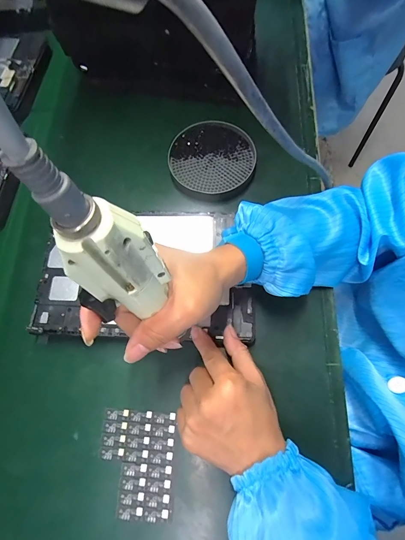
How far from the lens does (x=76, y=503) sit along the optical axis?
0.916ft

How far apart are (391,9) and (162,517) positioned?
88.9cm

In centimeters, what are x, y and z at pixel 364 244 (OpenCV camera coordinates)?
(16.2, -2.5, 29.2)

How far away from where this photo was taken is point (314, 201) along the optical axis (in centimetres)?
29.1

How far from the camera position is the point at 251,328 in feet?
0.994

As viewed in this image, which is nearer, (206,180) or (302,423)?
(302,423)

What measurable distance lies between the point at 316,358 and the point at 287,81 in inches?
15.22

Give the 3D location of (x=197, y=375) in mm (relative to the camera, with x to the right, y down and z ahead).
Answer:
(-5, 101, 278)

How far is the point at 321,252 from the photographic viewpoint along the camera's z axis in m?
0.284

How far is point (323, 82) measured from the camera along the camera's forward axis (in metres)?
0.709

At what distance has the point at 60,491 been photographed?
0.285 m

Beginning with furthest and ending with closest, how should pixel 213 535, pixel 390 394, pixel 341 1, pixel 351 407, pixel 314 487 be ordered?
pixel 341 1, pixel 351 407, pixel 390 394, pixel 213 535, pixel 314 487

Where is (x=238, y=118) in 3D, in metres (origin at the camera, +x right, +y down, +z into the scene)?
(0.054, -0.224, 0.431)

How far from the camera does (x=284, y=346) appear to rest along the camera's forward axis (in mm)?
323

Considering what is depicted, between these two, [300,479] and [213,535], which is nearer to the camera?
[300,479]

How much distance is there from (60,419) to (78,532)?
100mm

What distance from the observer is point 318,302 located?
335mm

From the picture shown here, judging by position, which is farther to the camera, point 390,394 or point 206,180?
point 206,180

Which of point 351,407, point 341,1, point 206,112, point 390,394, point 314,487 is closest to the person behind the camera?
point 314,487

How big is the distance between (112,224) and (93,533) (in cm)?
30.9

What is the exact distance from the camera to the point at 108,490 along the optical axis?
11.16 inches

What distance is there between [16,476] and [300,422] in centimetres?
29.1

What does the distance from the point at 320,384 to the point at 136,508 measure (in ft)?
0.715
